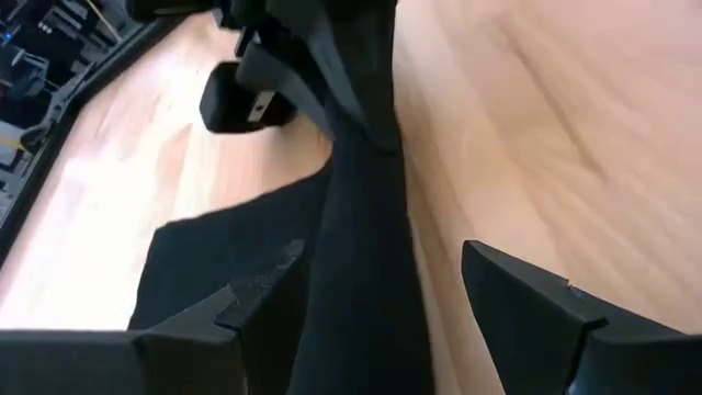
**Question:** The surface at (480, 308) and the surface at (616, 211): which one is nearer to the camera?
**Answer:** The surface at (480, 308)

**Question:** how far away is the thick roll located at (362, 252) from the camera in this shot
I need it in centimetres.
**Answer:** About 15.1 centimeters

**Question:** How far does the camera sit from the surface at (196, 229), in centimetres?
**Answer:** About 25.4 centimeters

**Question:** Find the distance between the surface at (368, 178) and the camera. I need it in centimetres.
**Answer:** About 16.3 centimeters

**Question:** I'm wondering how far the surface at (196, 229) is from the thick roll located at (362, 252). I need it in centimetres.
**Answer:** About 15.6 centimeters

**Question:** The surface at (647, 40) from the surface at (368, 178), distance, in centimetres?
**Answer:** About 13.4 centimeters

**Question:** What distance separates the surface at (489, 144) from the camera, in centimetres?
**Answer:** About 16.9 centimeters

